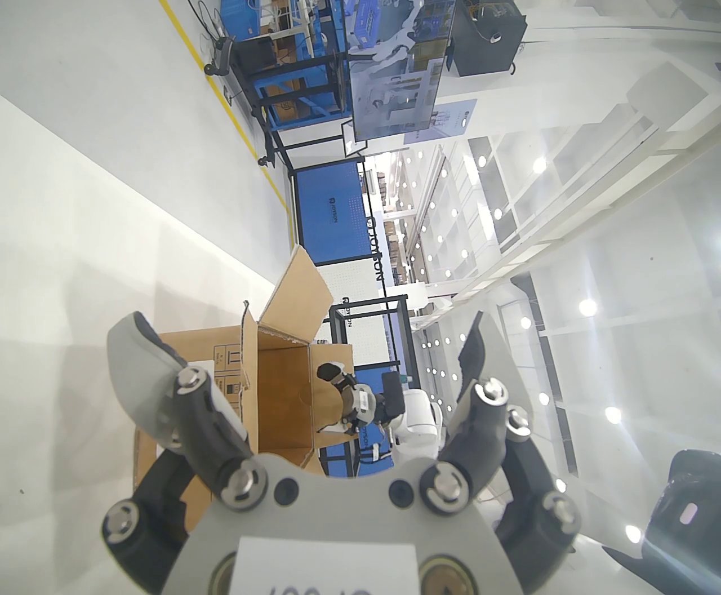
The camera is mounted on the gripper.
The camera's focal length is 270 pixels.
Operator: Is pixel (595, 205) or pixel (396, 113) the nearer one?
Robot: Pixel (396, 113).
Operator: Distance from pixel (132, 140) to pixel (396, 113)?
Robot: Around 2.46 m.
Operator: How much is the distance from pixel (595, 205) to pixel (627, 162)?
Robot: Around 0.69 m.
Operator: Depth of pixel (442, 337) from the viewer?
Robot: Around 6.53 m.
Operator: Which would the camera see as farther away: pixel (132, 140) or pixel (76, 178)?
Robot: Pixel (132, 140).
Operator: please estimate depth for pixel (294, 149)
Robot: Around 3.29 m.
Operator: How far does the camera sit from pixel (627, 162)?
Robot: Around 3.28 m.
